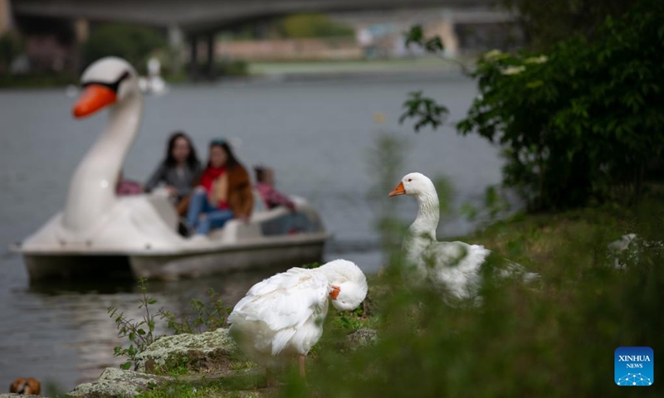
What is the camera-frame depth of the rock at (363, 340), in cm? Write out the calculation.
Edges: (345, 343), (377, 332)
True size parallel to the image plane: about 16.5 cm
Size in pixels = sqrt((377 - 345)^2 + (343 - 332)^2) = 34 px
Focal length: about 2170 px
Depth = focal length * true size / size in pixels = 2170 * 16.5 / 34 = 1053.1 cm
